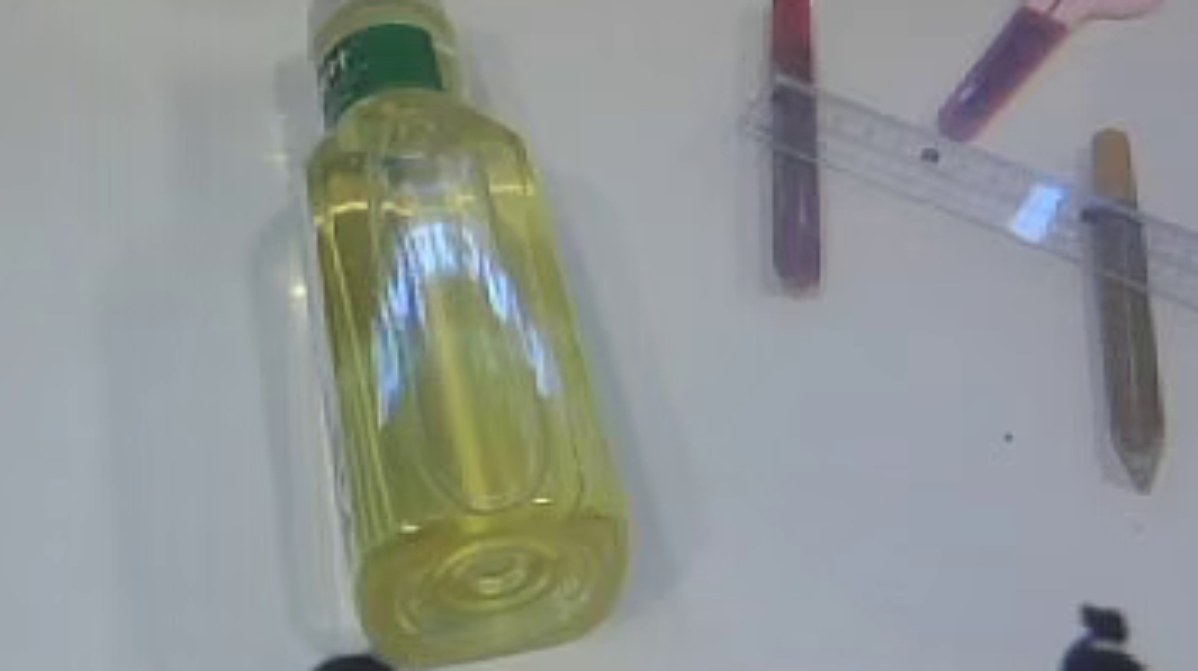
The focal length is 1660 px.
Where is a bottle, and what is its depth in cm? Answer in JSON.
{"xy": [477, 477], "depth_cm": 36.2}
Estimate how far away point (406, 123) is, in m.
0.431
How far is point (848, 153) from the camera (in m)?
0.511
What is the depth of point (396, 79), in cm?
44.3
